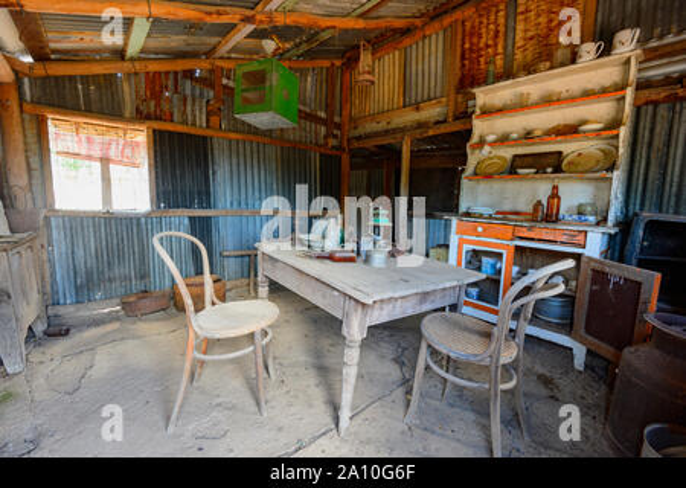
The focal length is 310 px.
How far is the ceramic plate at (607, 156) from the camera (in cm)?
312.1
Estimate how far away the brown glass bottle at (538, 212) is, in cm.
337.8
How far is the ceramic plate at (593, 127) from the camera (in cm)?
307.9
